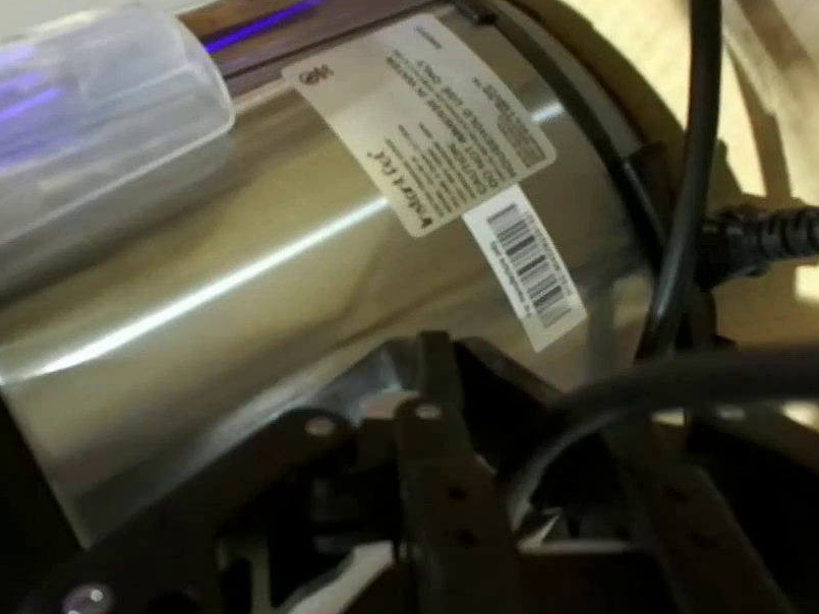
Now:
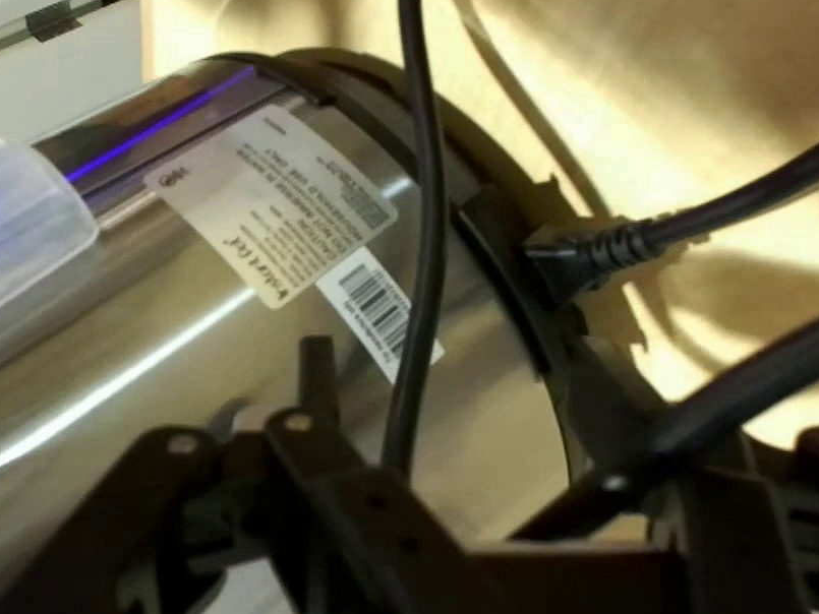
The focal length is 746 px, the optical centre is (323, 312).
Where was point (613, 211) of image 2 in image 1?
[793, 192]
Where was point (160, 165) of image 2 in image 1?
[299, 59]
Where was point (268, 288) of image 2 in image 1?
[411, 212]
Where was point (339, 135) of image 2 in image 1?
[498, 59]
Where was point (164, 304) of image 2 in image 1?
[297, 211]
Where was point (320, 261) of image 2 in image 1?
[470, 193]
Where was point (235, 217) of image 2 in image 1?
[381, 129]
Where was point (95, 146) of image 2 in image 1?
[231, 29]
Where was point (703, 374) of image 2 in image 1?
out of view
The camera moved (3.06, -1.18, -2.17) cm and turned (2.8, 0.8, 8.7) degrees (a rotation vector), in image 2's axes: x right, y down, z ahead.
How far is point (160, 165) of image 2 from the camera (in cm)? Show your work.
Match in image 1: (299, 59)
Lens distortion: small
Corrected for the turn = (299, 59) rotated by (-2.8, -0.8, -8.7) degrees = (254, 106)
Parallax in x = 254 − 160 = 94 px
Pixels from centre = 254 − 323 = -69 px
Depth = (focal length × move right − pixels from centre × move ahead) ÷ parallax = (746 × 3.06 − (-69) × (-2.17)) ÷ 94 = (2282.76 − 149.73) ÷ 94 = 2133.03 ÷ 94 = 22.7 cm
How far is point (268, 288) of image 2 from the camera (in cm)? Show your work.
Match in image 1: (411, 212)
Lens distortion: small
Corrected for the turn = (411, 212) rotated by (-2.8, -0.8, -8.7) degrees = (387, 238)
Parallax in x = 387 − 268 = 119 px
Pixels from centre = 387 − 323 = 64 px
Depth = (focal length × move right − pixels from centre × move ahead) ÷ parallax = (746 × 3.06 − 64 × (-2.17)) ÷ 119 = (2282.76 − (-138.88)) ÷ 119 = 2421.64 ÷ 119 = 20.3 cm
